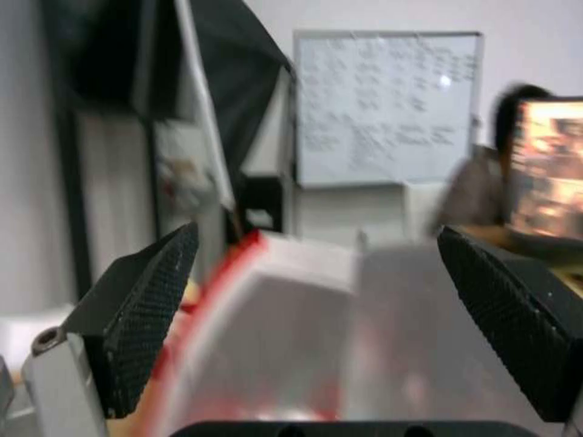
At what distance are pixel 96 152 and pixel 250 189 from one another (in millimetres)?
1711

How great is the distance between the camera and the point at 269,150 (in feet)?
8.050

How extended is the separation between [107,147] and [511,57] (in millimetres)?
2834

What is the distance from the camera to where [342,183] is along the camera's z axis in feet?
7.699

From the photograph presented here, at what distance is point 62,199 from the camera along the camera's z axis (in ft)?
2.116

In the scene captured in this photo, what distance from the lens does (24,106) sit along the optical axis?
611mm

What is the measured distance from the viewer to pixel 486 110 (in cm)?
237.9

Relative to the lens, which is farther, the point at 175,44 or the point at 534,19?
the point at 534,19

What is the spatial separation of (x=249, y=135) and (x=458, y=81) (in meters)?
1.957

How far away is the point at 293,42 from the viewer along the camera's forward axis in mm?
2215

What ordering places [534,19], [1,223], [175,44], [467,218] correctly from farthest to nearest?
[534,19] → [467,218] → [175,44] → [1,223]

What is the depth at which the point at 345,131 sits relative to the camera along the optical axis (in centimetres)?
227.6

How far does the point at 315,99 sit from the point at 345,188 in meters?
0.642

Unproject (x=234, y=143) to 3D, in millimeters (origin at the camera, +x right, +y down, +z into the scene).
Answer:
(-209, -204, 1064)

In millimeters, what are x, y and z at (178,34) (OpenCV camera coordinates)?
(-405, -489, 1036)

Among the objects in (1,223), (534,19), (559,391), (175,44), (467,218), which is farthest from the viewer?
(534,19)

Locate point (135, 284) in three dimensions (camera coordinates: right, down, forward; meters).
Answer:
(-0.043, 0.014, 0.081)

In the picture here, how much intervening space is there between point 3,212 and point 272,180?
1999mm

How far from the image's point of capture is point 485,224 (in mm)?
1274

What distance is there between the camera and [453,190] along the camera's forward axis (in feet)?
4.437

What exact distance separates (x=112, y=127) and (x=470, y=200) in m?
1.403

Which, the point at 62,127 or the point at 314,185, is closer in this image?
the point at 62,127

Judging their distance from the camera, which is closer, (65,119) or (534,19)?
(65,119)
